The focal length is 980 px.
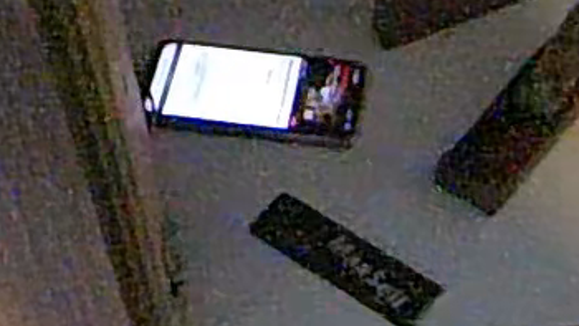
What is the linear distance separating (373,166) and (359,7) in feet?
0.396

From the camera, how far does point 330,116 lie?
71.3 cm

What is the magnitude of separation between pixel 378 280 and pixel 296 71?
0.607ft

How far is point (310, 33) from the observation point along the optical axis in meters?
0.769

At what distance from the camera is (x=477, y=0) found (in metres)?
0.713

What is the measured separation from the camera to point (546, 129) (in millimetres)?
706

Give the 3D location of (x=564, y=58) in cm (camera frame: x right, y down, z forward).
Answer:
(19.1, -7.2, 69.2)

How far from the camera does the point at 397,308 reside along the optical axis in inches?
24.99

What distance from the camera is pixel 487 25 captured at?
2.352ft

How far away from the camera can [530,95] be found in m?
0.707

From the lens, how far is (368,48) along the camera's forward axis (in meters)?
0.750

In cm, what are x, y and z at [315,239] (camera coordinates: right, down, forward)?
(1.7, 5.2, 66.7)

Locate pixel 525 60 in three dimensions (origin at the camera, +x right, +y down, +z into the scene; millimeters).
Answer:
(167, -72, 705)

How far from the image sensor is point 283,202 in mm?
681
